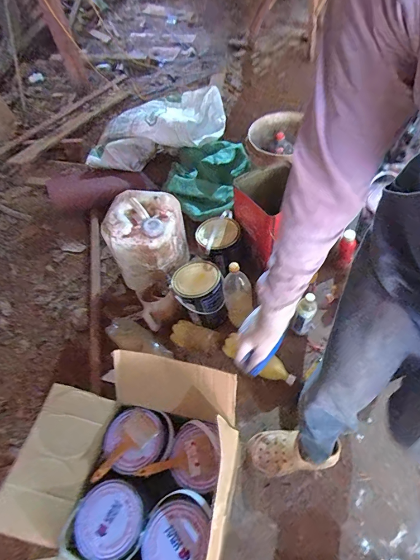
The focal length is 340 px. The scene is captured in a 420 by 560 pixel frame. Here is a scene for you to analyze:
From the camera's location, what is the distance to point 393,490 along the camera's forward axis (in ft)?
3.095

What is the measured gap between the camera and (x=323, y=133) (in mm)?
326

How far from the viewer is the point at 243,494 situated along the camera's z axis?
3.123ft

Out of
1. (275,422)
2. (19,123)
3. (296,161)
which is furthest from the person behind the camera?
(19,123)

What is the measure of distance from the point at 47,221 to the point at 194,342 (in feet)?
3.558

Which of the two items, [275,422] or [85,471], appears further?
[275,422]

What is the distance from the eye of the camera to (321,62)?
0.928ft

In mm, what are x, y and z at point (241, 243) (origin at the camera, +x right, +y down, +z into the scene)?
(120, -139, 1287)

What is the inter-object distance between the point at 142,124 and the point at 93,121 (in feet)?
2.567

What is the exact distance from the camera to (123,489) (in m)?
0.833

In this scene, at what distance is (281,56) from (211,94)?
1.057 metres

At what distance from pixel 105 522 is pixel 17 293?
1.032m

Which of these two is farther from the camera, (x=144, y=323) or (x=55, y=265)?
(x=55, y=265)

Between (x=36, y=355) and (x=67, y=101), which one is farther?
(x=67, y=101)

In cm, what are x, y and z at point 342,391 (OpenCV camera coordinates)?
(24.7, 20.8, 63.1)

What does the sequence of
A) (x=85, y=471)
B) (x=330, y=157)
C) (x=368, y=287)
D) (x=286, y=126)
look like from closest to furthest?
1. (x=330, y=157)
2. (x=368, y=287)
3. (x=85, y=471)
4. (x=286, y=126)

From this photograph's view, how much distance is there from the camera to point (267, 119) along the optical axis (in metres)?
1.502

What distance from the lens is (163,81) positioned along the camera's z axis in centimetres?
250.6

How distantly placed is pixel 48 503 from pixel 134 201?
931mm

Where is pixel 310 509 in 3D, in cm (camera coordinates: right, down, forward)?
(27.9, 63.7, 93.6)

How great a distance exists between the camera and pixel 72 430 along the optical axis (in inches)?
34.79

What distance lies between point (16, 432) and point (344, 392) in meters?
1.038

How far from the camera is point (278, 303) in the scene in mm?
487
